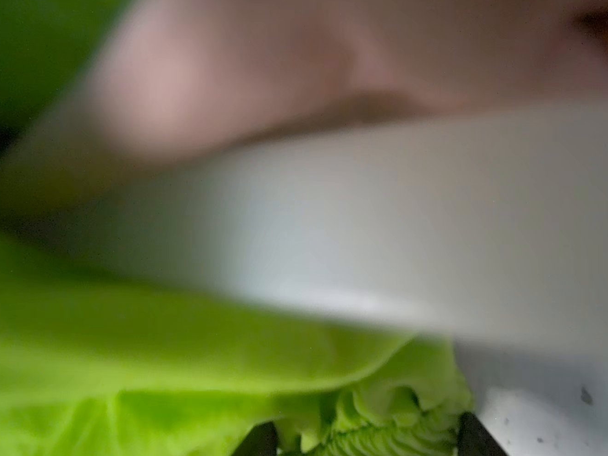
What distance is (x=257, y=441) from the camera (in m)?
0.082

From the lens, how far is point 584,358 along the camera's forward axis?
8.2 centimetres

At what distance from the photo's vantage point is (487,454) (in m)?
0.064

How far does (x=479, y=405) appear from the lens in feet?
0.327

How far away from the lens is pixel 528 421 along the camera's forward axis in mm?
90

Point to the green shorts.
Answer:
(55,419)

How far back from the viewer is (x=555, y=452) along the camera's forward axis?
84 mm

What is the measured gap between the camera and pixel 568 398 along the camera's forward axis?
84 millimetres
